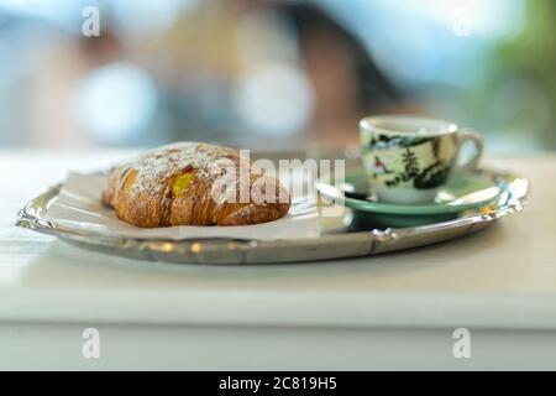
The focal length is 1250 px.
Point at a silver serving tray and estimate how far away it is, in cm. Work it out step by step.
Location: (283, 248)
Opposite edges: (20, 225), (520, 207)
Size in the image = √((520 − 20)² + (225 − 207)²) = 500 px
Real size ≈ 30.8 cm
Distance from the camera = focal length × real size ÷ size in the image = 1250 × 30.8 ÷ 500 = 77.0 cm
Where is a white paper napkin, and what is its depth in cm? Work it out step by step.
Location: (106, 223)
Opposite edges: (50, 208), (316, 230)
Size in the image = √((316 − 50)² + (230 − 208)²) = 267 px
Real size ≈ 18.0 cm
Distance from the camera = focal length × real size ÷ size in the image = 1250 × 18.0 ÷ 267 = 84.3 cm
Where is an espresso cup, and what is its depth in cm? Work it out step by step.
Location: (413, 156)
Opposite edges: (362, 159), (482, 151)
Size in the image = √((482 − 362)² + (159 − 151)²) = 120 px
Real size ≈ 8.9 cm
Distance from the camera = focal length × real size ÷ size in the image = 1250 × 8.9 ÷ 120 = 92.7 cm
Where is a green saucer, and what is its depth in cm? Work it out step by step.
Location: (417, 213)
Opposite edges: (325, 197), (498, 197)
Size in the image = 498 − 325 = 173 px
Real size ≈ 12.3 cm
Distance from the camera = focal length × real size ÷ size in the image = 1250 × 12.3 ÷ 173 = 88.9 cm
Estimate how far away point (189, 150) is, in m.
0.85
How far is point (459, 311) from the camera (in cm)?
72.8
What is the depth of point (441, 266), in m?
0.78
